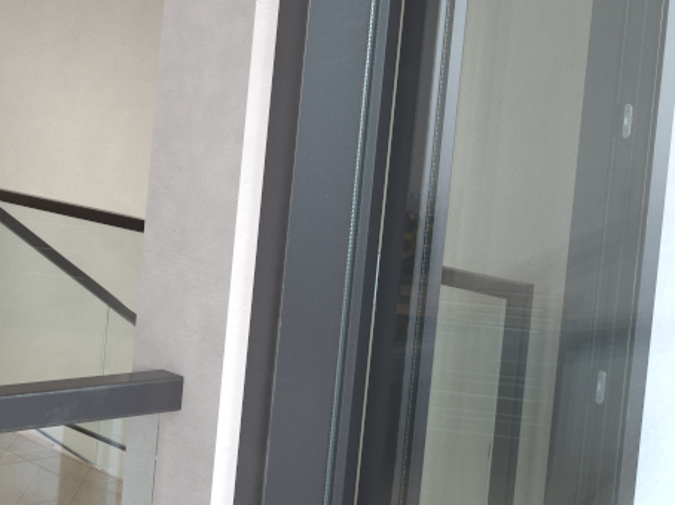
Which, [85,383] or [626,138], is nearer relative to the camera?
[626,138]

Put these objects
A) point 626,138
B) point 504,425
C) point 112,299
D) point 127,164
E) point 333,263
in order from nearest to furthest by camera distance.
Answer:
point 626,138
point 504,425
point 333,263
point 112,299
point 127,164

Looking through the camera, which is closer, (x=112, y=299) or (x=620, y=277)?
(x=620, y=277)

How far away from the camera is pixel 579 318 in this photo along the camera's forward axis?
1652mm

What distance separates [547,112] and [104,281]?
3720mm

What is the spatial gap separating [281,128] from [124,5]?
604 centimetres

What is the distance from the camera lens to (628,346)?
1606 millimetres

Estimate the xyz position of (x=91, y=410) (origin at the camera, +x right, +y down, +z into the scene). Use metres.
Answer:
(-0.33, 0.21, 1.79)

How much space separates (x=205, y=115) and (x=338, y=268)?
29cm

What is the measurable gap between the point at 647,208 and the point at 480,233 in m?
0.24

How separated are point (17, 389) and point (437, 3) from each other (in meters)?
0.76

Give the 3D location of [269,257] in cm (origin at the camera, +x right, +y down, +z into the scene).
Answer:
(-9, 1, 184)

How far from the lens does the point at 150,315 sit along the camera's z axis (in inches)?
76.9

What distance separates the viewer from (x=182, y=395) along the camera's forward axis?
191 cm

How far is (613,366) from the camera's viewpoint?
1.62 metres

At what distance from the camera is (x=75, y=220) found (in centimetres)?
532

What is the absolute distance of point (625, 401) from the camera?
161 cm

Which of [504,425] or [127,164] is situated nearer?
[504,425]

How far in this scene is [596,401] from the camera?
1.64 meters

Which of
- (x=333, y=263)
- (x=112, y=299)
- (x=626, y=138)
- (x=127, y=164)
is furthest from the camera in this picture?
(x=127, y=164)

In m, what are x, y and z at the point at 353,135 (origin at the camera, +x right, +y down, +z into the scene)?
(0.02, -0.17, 1.88)

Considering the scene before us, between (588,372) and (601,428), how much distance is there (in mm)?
69

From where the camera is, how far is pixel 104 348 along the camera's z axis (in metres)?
5.19
